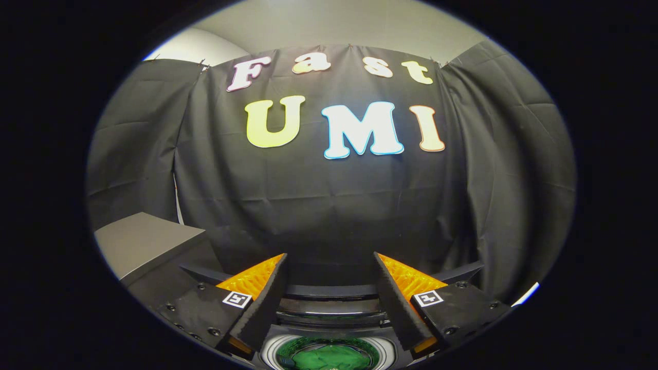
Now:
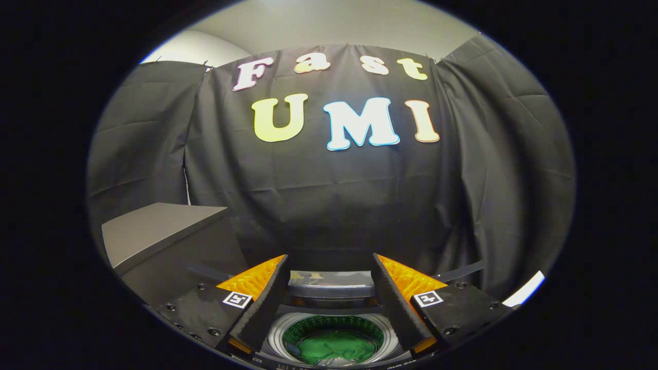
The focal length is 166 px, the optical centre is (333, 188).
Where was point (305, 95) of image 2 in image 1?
[302, 98]
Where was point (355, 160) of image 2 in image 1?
[355, 170]
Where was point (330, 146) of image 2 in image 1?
[327, 154]
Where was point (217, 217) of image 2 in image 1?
[195, 243]
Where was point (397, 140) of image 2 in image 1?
[400, 148]
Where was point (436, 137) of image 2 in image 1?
[441, 147]
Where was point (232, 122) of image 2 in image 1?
[224, 124]
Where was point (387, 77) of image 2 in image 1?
[391, 80]
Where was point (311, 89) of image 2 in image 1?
[309, 91]
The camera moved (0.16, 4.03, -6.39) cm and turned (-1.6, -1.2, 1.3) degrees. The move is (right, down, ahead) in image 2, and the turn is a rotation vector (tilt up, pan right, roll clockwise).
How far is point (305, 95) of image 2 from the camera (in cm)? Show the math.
Match in image 1: (302, 98)
Lens distortion: too large to triangulate
Depth ≈ 77.7 cm
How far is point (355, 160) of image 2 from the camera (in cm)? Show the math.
Match in image 1: (355, 170)
Lens distortion: small
With the camera's turn undone = (355, 170) rotated by (1.6, 1.2, -1.3) degrees = (358, 165)
Shift in y = 165 - 160 = 5 px, too small to triangulate
Depth ≈ 78.2 cm
